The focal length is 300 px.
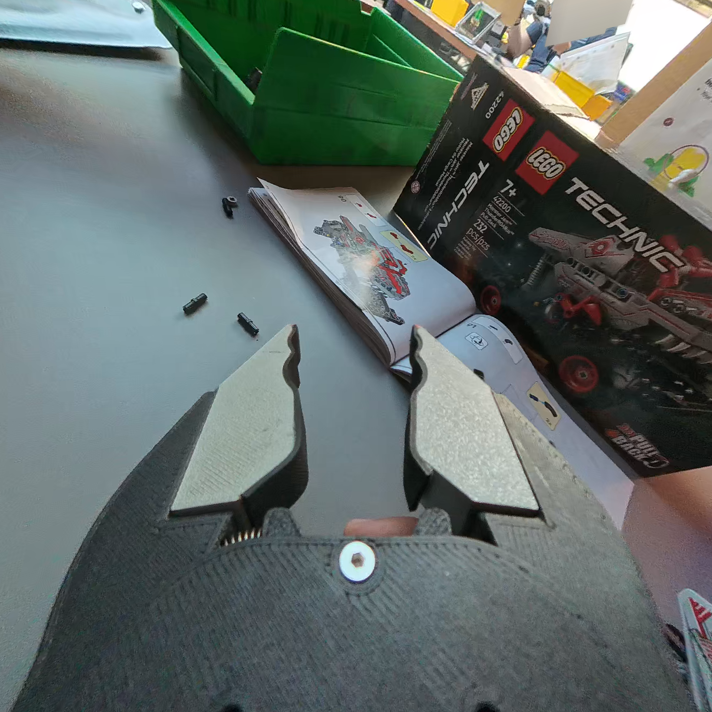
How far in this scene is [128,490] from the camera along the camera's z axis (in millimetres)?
64

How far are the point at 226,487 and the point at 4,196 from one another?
248mm

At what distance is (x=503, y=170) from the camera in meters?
0.24

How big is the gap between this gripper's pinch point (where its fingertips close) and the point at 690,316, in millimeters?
222

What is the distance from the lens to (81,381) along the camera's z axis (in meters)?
0.14

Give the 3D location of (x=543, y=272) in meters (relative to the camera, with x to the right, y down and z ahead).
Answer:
(0.154, -0.068, 0.245)

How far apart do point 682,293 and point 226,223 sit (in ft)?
1.06

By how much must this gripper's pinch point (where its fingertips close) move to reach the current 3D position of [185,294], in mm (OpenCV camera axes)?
(-107, -25, 36)

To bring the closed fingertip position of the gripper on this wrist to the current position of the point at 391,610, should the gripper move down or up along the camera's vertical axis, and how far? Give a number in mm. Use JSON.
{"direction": "down", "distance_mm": 52}

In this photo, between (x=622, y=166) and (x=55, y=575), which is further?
(x=622, y=166)

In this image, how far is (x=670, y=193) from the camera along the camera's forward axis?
0.20m

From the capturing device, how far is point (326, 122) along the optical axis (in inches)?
11.59

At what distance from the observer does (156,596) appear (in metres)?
0.05

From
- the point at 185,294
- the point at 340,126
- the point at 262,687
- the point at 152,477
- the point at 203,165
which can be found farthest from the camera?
the point at 340,126

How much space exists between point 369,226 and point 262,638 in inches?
11.95

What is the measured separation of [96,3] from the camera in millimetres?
311

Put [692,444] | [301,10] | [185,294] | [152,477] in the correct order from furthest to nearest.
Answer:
[301,10] → [692,444] → [185,294] → [152,477]

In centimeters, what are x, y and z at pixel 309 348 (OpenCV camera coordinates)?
(-3.1, -0.5, 20.1)

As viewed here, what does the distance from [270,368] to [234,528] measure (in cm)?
5.1

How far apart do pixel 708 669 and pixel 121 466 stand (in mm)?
234

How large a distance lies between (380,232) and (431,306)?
0.335ft

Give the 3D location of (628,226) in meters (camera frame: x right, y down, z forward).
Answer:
(0.182, -0.087, 0.199)

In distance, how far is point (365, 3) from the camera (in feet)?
1.88

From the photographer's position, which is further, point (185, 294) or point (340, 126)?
point (340, 126)

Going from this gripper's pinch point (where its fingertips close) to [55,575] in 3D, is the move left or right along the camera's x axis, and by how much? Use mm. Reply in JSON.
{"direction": "left", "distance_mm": 108}

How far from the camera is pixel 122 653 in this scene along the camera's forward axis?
40 mm

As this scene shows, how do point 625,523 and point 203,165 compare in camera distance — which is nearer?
point 625,523
